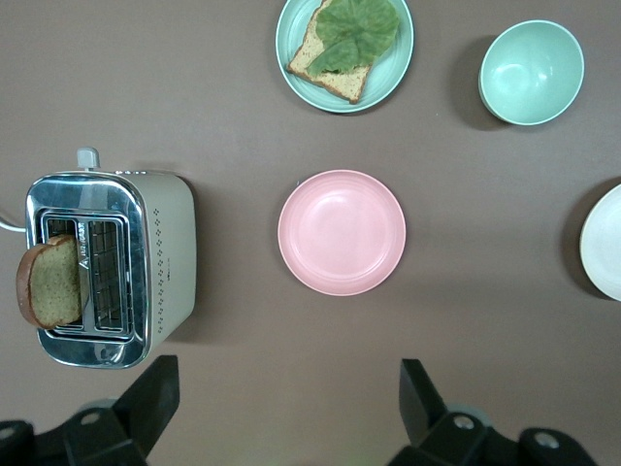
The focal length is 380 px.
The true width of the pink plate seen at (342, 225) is two hundred millimetres.
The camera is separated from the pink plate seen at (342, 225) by six hundred six millimetres.
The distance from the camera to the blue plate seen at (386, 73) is five hundred fifty-five millimetres.
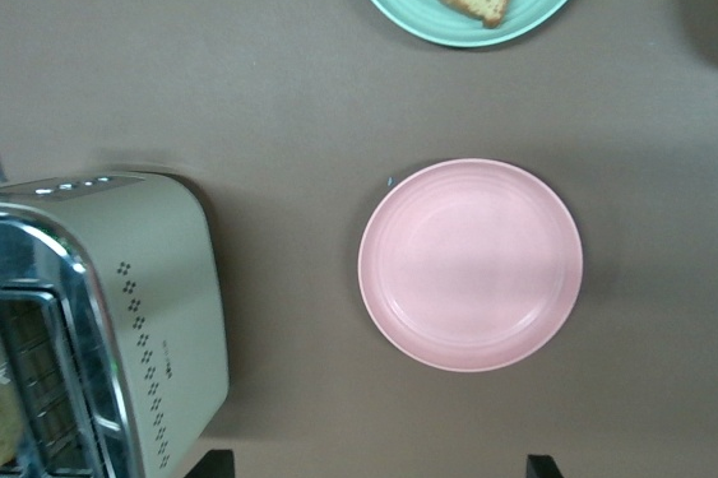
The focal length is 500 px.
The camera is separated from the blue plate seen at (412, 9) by three hundred eighty-one millimetres.
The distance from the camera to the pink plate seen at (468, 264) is four hundred sixty-one millimetres.
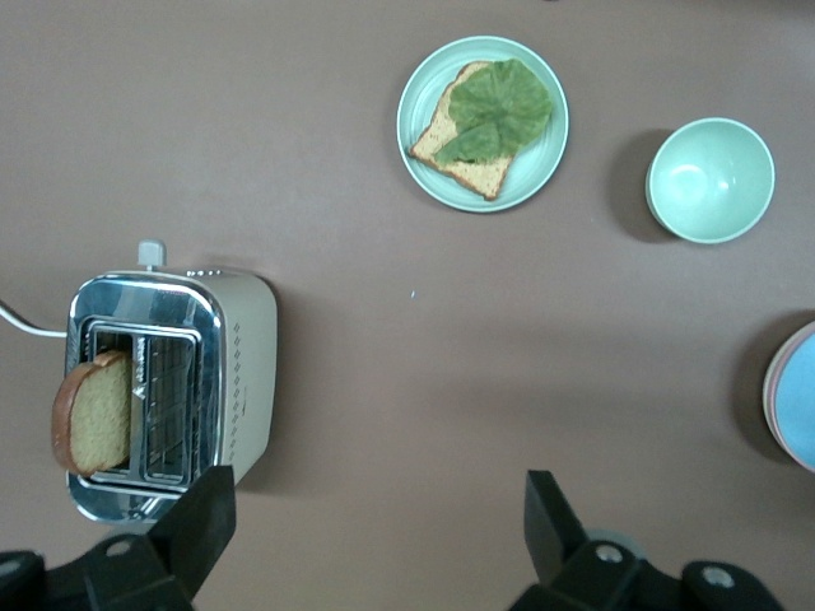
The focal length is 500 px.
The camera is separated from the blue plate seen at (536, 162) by five hundred eighty-six millimetres.
